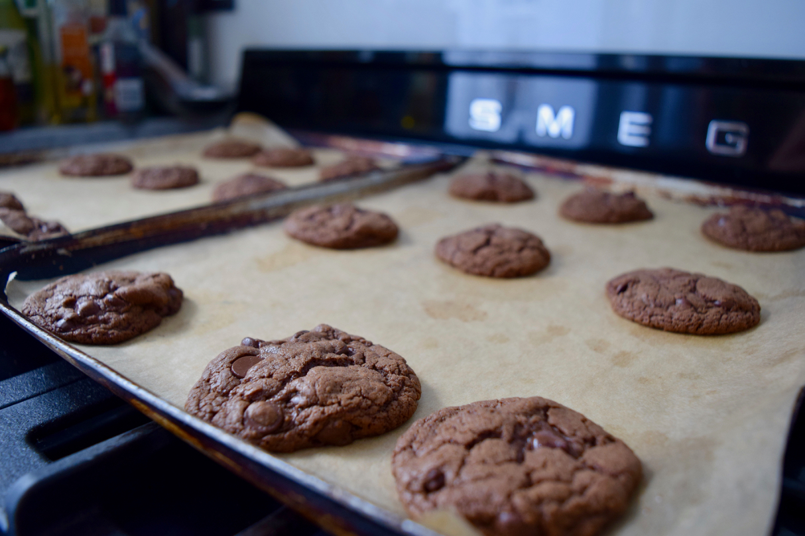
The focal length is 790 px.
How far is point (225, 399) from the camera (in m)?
0.245
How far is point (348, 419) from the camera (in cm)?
23.8
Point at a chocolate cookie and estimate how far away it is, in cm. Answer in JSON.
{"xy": [305, 390], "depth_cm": 24.6}
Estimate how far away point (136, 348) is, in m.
0.289
